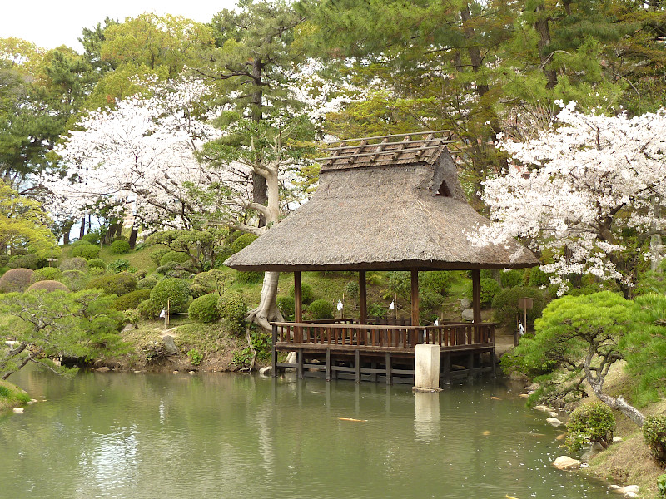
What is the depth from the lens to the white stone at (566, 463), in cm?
1016.4
